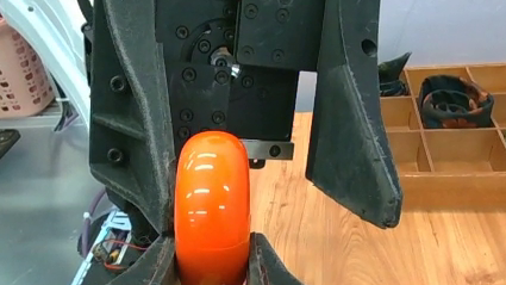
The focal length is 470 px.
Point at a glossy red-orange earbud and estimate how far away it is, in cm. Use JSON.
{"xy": [212, 212], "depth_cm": 11.5}
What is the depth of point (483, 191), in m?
0.490
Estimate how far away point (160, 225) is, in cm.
13.7
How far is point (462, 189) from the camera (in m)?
0.492
